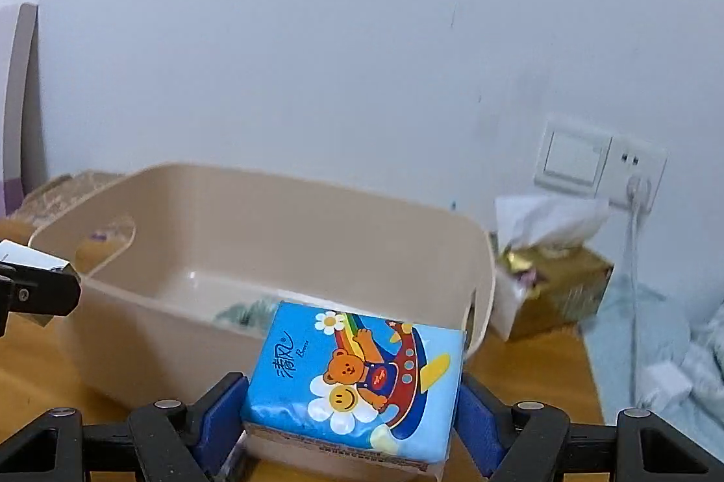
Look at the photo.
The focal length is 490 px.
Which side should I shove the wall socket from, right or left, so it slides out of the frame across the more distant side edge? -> Right.
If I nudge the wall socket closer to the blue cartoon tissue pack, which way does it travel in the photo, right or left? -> Left.
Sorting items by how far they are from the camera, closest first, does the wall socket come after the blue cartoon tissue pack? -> Yes.
